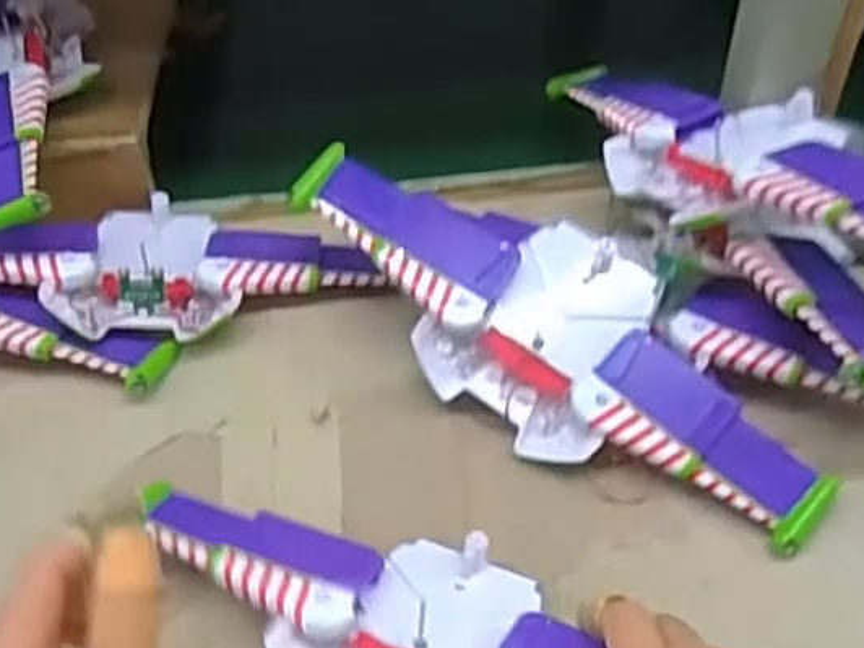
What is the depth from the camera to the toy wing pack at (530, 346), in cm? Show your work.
Edges: (316, 156), (819, 525)
Real size parallel to the image plane ≈ 30.8 cm
Size in pixels = √((819 - 316)² + (525 - 156)²) = 624 px
Focal length ≈ 1010 px
Depth = focal length · real size / size in pixels = 1010 · 30.8 / 624 = 49.9 cm
